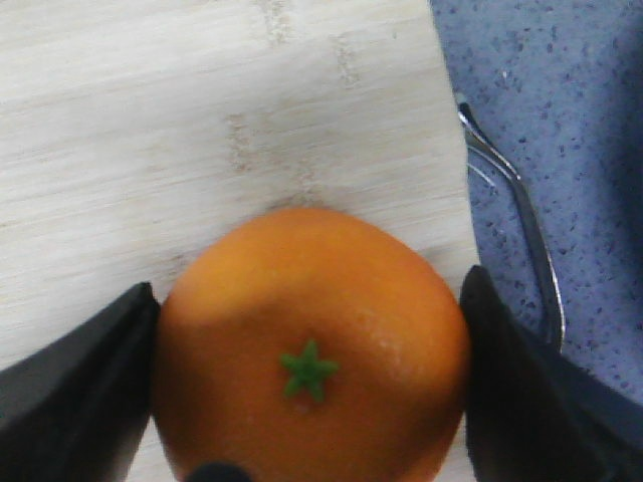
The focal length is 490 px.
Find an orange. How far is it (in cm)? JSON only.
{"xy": [302, 281], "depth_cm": 9.6}
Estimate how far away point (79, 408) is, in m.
0.078
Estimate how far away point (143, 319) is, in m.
0.102
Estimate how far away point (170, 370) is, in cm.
9.9
